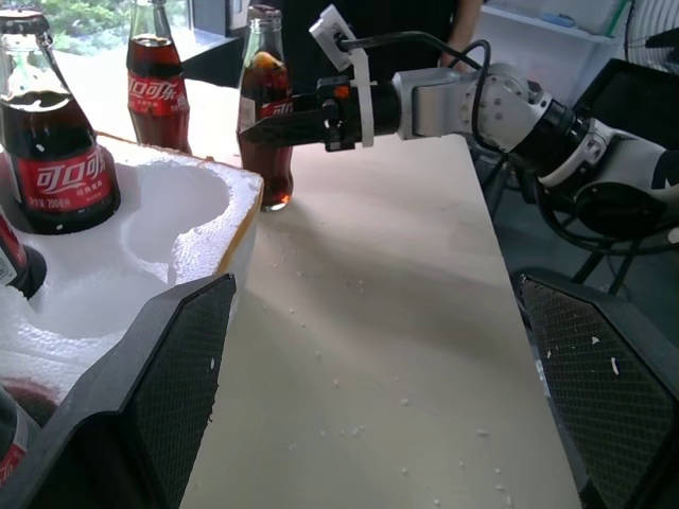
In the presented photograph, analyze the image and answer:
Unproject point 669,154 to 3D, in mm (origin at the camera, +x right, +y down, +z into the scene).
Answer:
(263, -81, 323)

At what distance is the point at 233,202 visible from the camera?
0.26 metres

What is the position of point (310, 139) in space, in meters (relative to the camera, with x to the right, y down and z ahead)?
(-0.021, -0.101, 0.361)

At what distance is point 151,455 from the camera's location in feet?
0.20

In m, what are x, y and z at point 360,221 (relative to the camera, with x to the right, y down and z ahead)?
(0.026, -0.037, 0.432)

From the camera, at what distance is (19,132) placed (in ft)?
0.72

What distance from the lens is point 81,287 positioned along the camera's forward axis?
0.725 feet

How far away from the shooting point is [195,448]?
0.253 feet

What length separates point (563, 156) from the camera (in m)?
0.34

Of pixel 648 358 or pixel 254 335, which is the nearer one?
pixel 648 358

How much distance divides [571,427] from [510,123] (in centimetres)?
31.6

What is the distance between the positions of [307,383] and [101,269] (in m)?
0.14

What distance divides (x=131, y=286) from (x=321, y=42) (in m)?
0.24

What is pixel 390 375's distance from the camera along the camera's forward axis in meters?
0.29

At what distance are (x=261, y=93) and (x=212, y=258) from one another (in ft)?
0.63

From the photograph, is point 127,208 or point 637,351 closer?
point 637,351

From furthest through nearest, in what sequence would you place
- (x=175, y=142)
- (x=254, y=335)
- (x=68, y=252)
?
(x=175, y=142) > (x=254, y=335) > (x=68, y=252)

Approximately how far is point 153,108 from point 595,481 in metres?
0.40

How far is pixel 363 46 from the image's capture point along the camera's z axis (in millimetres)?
333

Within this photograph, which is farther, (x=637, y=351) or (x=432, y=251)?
(x=432, y=251)

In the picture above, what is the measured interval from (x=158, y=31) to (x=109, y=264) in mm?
234

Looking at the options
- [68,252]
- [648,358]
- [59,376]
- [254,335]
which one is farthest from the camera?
[254,335]

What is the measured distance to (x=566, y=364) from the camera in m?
0.08
